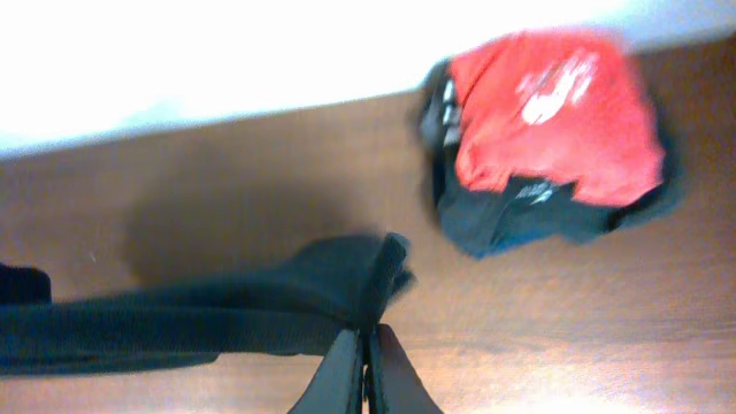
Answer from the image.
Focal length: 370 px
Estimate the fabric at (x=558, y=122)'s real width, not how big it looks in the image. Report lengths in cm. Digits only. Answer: 22.1
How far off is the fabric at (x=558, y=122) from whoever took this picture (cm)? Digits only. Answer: 42.2
